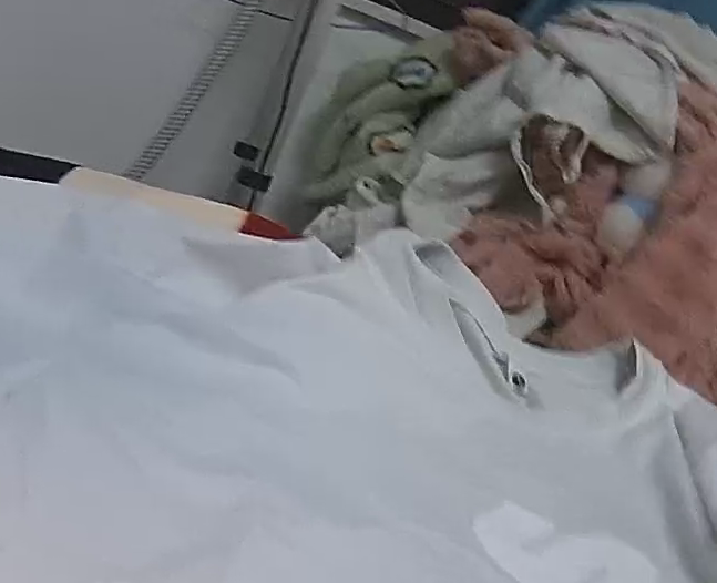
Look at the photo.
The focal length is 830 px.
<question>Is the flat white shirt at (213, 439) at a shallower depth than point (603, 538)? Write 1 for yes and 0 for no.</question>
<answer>1</answer>
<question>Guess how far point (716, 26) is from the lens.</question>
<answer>It's about 153.9 cm away.</answer>
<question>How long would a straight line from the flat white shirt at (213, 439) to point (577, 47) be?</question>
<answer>~103.4 cm</answer>
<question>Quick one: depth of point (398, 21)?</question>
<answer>Its depth is about 152.1 cm.</answer>
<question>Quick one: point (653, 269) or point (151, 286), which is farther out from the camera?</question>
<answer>point (653, 269)</answer>
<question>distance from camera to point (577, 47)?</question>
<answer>Point (577, 47) sits about 117.7 cm away.</answer>
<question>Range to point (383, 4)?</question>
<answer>About 156.1 cm.</answer>
